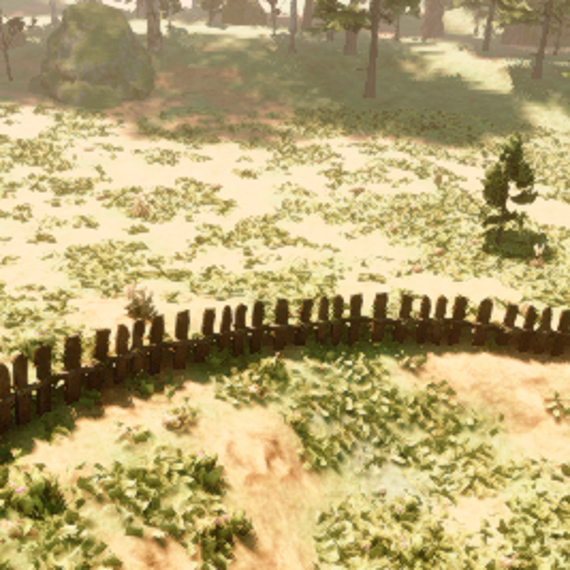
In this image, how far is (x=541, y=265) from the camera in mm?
20806

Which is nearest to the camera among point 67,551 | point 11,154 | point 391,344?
point 67,551

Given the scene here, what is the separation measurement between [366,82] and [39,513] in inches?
1353

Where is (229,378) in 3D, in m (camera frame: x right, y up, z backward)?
(-1.14, -1.98, -14.42)

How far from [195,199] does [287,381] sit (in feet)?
42.0

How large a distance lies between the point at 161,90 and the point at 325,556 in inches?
1353

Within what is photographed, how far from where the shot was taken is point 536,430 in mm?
15011

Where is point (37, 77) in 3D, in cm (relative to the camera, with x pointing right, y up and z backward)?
(-1472, 1237, -4171)

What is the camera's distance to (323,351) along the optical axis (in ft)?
52.4

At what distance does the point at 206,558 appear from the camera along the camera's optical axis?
34.8ft

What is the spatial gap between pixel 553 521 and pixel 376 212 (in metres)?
14.6

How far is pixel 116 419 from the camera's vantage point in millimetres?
12384

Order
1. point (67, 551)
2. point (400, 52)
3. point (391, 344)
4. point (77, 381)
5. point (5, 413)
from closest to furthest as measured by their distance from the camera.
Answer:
point (67, 551)
point (5, 413)
point (77, 381)
point (391, 344)
point (400, 52)

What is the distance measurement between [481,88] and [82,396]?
117 ft

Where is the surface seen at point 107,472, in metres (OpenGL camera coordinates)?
(-2.84, -3.03, -11.12)

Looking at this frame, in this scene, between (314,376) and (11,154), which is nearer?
(314,376)

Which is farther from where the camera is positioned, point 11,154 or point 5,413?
point 11,154

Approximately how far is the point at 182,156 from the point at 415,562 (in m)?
23.2

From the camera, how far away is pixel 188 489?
11.6m

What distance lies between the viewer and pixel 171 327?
15.6m

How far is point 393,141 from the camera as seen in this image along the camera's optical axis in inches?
1363

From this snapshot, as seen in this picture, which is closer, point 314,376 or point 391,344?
point 314,376

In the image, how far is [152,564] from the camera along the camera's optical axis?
1022 centimetres
